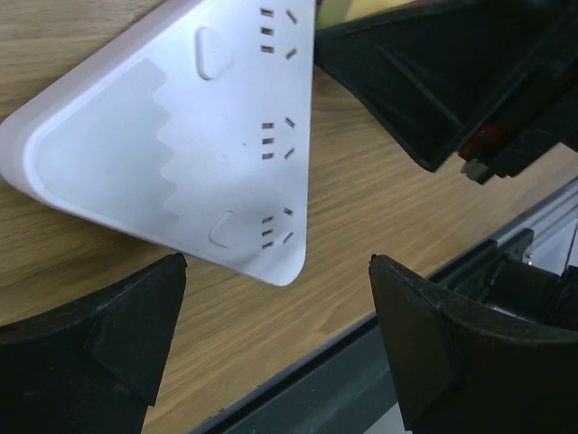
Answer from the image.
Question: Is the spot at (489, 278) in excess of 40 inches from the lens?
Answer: no

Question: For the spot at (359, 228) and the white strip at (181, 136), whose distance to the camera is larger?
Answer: spot at (359, 228)

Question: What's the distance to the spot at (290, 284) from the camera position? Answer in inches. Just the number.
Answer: 9.1

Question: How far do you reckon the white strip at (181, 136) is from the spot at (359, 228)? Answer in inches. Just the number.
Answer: 6.6

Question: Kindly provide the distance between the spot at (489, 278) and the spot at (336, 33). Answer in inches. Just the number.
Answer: 14.4

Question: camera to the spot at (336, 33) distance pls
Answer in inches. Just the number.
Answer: 5.9

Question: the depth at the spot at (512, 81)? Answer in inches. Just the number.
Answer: 4.4

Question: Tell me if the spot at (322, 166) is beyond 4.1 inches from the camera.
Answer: yes

